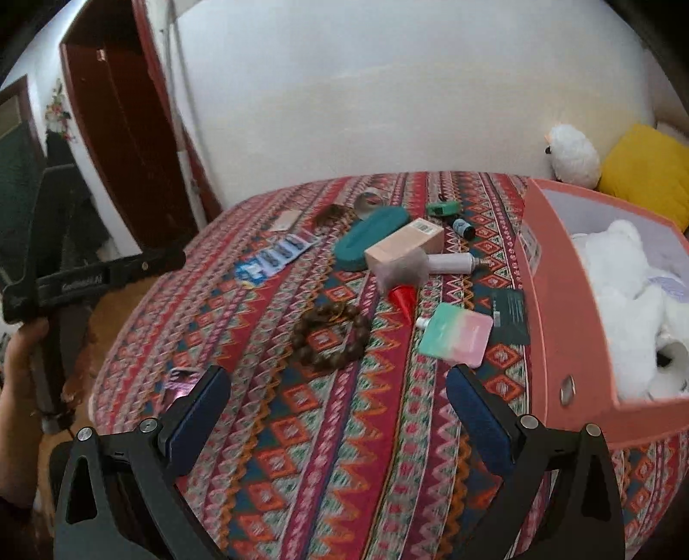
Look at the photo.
The red patterned blanket near (302, 452) sits 239 millimetres from the camera.
The dark card near (510, 314) sits 289 millimetres from the camera.
The pink storage box near (555, 310) sits 208 millimetres from the camera.
